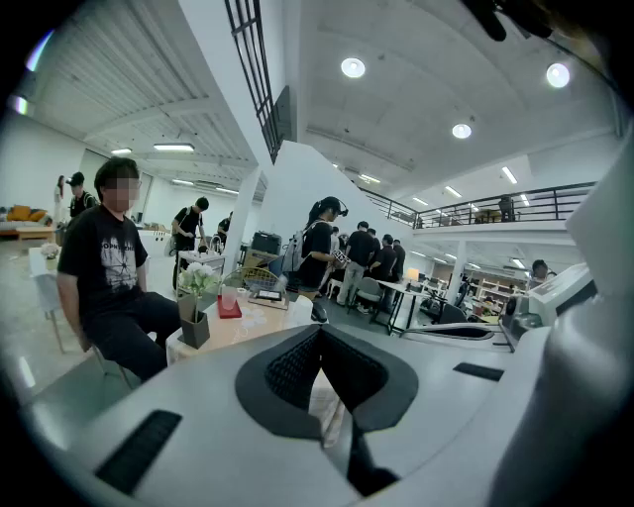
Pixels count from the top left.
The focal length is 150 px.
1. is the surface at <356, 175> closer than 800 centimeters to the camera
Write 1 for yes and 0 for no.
1
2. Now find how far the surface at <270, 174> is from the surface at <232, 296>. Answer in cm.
around 360.8 centimeters
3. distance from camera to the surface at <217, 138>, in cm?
around 204.4 centimeters
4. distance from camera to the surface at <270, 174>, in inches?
around 135.1 inches
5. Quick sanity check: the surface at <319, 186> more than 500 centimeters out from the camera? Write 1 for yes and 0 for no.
0
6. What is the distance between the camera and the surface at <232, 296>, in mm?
around 652 millimeters
